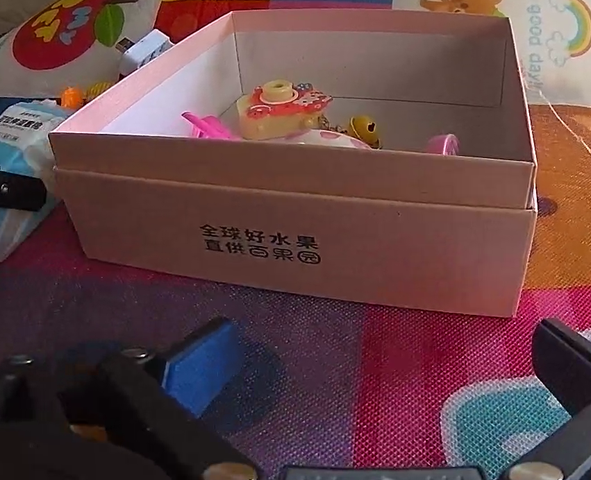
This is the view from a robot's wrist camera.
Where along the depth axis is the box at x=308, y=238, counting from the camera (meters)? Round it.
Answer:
0.20 meters
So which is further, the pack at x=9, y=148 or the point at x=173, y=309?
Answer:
The pack at x=9, y=148
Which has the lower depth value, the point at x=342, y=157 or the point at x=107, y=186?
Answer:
The point at x=342, y=157
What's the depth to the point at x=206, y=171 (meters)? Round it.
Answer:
0.19 meters
